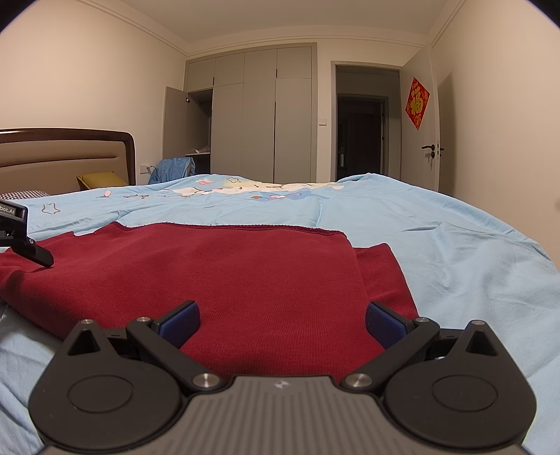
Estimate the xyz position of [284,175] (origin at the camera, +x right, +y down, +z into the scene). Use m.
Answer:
(0.034, -0.776, 2.944)

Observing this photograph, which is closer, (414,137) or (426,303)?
(426,303)

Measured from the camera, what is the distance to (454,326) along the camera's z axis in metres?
0.153

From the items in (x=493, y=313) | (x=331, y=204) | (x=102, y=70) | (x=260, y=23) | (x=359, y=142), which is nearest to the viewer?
(x=493, y=313)

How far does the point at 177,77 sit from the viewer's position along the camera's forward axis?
2749mm

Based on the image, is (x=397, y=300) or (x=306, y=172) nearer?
(x=397, y=300)

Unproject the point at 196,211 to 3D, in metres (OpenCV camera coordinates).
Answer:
(-0.196, -0.069, 0.572)

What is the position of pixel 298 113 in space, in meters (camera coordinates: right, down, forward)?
(0.191, -1.482, 2.732)

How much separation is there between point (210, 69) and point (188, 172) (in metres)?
1.533

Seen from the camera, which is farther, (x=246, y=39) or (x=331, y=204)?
(x=246, y=39)

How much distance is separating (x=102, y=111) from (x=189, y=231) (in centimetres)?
251.1

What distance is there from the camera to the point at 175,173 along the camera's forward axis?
103.68 inches

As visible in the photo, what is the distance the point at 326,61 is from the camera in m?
2.492

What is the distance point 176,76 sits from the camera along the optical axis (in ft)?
8.920

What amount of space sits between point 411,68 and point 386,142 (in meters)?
1.827

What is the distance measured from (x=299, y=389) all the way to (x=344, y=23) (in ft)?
11.325

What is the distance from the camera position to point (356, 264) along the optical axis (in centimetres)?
23.1

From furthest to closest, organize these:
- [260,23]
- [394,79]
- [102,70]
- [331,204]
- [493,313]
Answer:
[394,79], [260,23], [102,70], [331,204], [493,313]

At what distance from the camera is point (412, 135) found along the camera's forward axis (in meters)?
2.260

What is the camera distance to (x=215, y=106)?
290.9 cm

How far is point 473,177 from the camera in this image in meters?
1.724

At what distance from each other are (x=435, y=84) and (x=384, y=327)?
8.172ft

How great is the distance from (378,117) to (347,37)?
182.7cm
